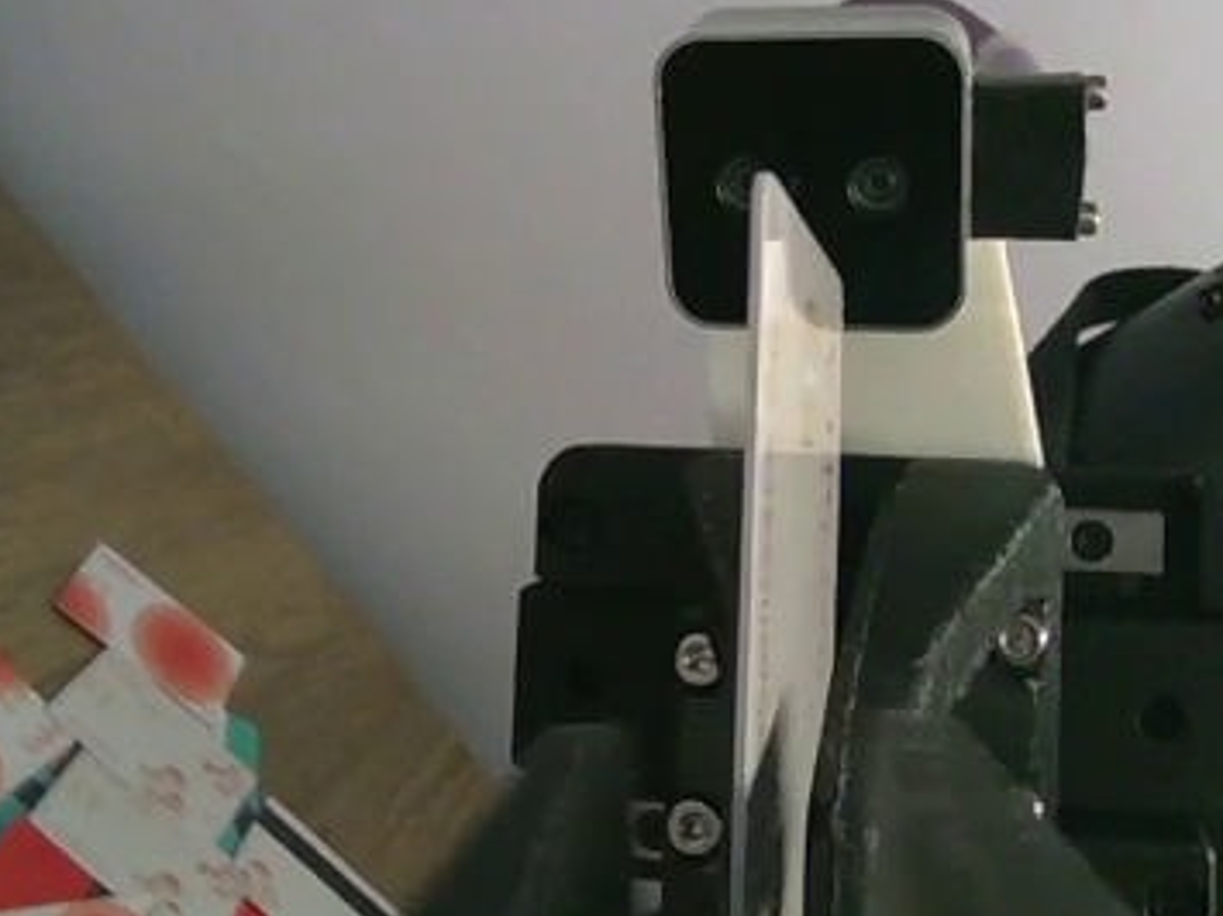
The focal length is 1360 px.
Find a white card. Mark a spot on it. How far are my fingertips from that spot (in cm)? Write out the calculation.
Where the fingertips would meet: at (753, 799), depth ≈ 9.5 cm
White card: at (153, 742), depth ≈ 55.3 cm
Ahead = object depth − fingertip depth = 55.3 − 9.5 = 45.8 cm
Right of the fingertips ≈ -24.5 cm
Down from the fingertips ≈ 14.5 cm
Straight-line distance = √(ahead² + right² + down²) = √(45.8² + (-24.5)² + 14.5²) = 53.9 cm
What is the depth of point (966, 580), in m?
0.14
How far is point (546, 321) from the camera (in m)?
0.76
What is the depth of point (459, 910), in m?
0.07
